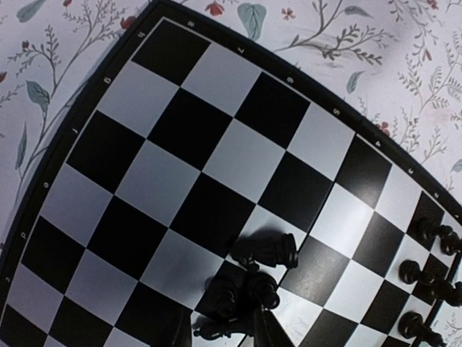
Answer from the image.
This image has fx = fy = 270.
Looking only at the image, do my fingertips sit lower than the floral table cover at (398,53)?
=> Yes.
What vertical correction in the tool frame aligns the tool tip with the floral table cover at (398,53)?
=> 10.6 cm up.
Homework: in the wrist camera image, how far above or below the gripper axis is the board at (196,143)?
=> 4.7 cm up.
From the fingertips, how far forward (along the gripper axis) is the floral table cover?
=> 13.4 cm along the approach axis.
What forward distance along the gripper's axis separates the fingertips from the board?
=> 6.6 cm forward.
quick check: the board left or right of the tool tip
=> left
